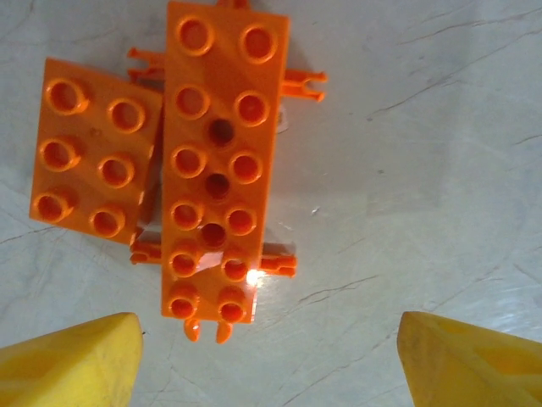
Query: Compared with the right side of the image, does the left side show more or less of the smaller brick located at (93,148)?
Result: more
Query: When the smaller brick located at (93,148) is dragged toward the photo's centre, which side of it leads, right or left?
Result: right
